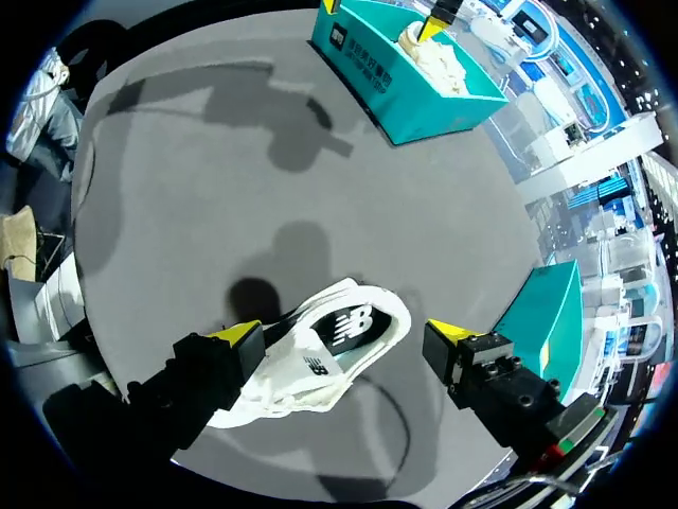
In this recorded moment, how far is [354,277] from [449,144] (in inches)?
13.98

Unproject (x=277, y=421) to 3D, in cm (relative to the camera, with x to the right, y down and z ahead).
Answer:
(-9.3, 24.6, 23.2)

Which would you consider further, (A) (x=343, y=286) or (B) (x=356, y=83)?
(B) (x=356, y=83)

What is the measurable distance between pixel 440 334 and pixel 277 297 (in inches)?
8.75

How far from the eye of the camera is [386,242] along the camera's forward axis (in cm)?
32.5

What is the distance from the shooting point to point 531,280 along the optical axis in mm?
407

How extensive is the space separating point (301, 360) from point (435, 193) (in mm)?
341

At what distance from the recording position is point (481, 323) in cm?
35.6

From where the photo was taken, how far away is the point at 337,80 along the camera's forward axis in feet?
1.200

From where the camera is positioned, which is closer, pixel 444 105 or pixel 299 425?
pixel 299 425

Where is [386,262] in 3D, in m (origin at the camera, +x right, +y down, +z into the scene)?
(0.061, 0.025, 0.319)

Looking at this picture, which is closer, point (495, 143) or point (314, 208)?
point (314, 208)

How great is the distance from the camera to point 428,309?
0.327 metres

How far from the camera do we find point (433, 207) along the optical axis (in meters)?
0.364

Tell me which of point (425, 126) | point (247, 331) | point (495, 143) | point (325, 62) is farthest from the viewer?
point (495, 143)

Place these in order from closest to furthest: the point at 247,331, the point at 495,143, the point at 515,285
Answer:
the point at 247,331
the point at 515,285
the point at 495,143

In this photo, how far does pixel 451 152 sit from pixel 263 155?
371 millimetres

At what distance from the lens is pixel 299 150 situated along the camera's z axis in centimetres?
31.4

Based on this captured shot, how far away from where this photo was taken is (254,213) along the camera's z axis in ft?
0.917

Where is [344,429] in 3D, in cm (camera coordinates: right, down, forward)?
(0.2, 27.9, 25.4)

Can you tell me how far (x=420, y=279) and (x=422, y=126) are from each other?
0.824 feet

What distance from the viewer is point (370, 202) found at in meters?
0.330

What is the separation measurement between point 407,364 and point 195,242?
35.0 cm
